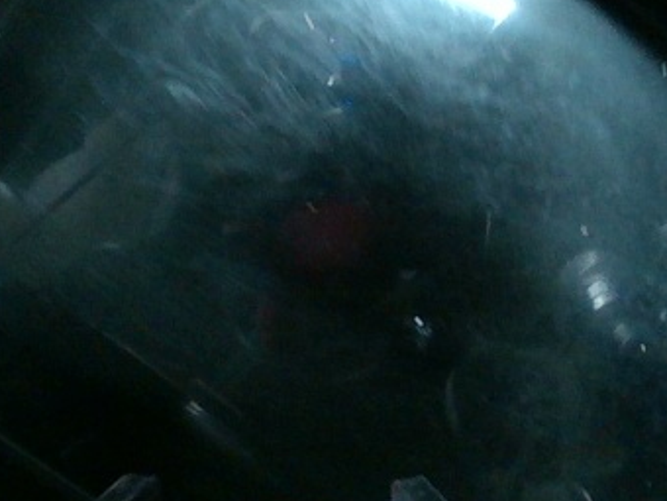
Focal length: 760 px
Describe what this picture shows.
It is a very dark, blurry and hazy view with a bright light at the top right, a dim reddish patch near the middle, a few shiny highlights, and two tips poking in at the bottom edge.

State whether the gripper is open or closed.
The gripper looks open, with a wide gap between the two tips at the bottom edge.

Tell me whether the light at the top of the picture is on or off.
The light appears to be on, as it is glowing brightly.

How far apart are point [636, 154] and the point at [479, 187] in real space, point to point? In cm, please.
4.4 cm or so.

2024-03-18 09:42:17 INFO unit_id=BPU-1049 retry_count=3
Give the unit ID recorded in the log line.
The unit ID is BPU-1049.

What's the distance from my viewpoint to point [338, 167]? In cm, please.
21.4 cm from the camera.

